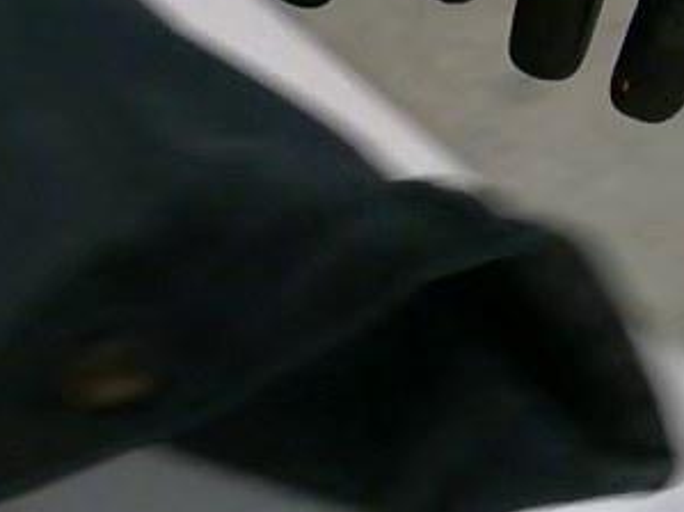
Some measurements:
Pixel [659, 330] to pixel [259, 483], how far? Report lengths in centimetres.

approximately 44 centimetres

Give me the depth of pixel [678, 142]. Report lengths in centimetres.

approximately 62 centimetres

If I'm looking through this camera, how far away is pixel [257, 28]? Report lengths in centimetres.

approximately 64 centimetres

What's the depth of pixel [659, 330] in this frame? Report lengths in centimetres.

approximately 65 centimetres

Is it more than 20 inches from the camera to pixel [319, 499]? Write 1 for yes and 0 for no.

0

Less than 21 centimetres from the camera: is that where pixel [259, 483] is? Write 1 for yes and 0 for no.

0

